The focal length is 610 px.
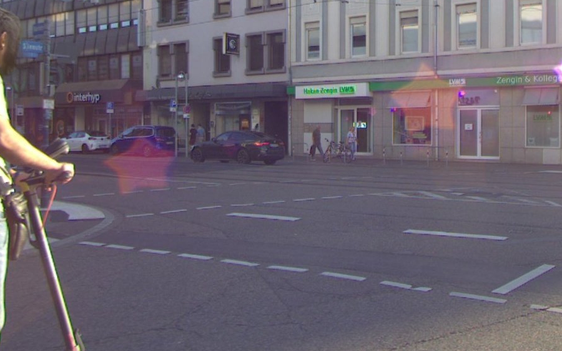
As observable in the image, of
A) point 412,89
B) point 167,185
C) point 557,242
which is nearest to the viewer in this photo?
point 557,242

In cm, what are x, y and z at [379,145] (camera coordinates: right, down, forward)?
(431, -124, 2643)

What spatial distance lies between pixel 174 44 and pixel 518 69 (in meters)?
22.3

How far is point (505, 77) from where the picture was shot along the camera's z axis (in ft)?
84.7

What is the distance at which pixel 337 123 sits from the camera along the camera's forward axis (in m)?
32.4

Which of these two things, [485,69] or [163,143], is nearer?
[485,69]

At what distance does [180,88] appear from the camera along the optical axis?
37.1 meters

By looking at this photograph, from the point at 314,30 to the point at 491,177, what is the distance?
18694mm

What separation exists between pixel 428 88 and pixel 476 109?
2.44 meters

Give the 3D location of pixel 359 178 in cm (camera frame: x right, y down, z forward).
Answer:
(211, 7, 1633)

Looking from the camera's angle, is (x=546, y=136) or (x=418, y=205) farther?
(x=546, y=136)

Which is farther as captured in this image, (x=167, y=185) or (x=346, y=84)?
(x=346, y=84)

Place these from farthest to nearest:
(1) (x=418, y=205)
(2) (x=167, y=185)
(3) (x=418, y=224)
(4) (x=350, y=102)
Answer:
(4) (x=350, y=102)
(2) (x=167, y=185)
(1) (x=418, y=205)
(3) (x=418, y=224)

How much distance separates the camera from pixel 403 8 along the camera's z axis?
1155 inches

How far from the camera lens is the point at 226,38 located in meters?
35.3

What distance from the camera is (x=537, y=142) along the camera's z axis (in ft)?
84.3

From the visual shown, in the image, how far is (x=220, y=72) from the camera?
3691 cm

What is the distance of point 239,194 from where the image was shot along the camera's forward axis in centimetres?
1310

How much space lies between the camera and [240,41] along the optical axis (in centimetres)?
3569

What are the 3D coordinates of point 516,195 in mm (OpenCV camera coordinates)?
(4789, 386, 12288)

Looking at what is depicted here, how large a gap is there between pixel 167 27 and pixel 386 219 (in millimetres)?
32725

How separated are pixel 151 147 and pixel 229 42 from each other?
23.9 feet

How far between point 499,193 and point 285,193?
446 cm
